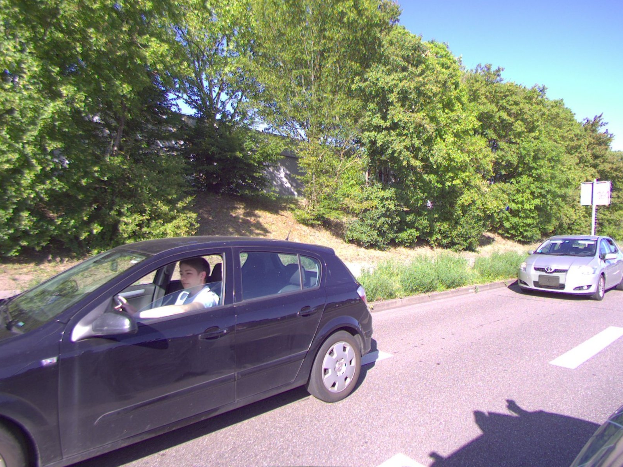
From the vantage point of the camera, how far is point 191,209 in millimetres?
11968

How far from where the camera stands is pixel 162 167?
1095 cm

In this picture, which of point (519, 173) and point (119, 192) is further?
point (519, 173)

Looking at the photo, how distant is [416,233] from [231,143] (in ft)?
28.0

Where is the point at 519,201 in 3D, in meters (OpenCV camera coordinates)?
(13.26, -1.97, 24.79)

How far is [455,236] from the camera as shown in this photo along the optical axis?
1846cm

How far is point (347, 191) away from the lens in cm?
1830

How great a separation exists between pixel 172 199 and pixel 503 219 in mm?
21945

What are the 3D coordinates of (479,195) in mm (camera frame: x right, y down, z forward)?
(7987, -1733, 18381)

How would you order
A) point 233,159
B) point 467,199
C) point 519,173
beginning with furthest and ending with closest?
1. point 519,173
2. point 467,199
3. point 233,159

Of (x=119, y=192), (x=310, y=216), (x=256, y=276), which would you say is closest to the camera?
(x=256, y=276)

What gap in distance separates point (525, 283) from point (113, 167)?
10450 mm

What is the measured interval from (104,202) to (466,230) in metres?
15.2

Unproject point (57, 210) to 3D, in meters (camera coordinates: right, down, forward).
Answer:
(-6.93, -0.60, 10.47)

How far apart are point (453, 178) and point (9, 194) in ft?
45.9

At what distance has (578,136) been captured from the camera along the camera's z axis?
32014 mm

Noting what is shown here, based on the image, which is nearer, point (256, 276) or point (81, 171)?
point (256, 276)

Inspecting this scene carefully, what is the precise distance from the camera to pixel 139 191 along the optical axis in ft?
33.3

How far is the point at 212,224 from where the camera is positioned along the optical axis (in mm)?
12958

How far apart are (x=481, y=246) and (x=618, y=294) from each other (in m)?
11.4

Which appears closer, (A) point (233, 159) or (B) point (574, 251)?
(B) point (574, 251)

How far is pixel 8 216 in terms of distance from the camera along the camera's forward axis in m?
7.49

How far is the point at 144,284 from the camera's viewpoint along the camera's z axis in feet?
12.7
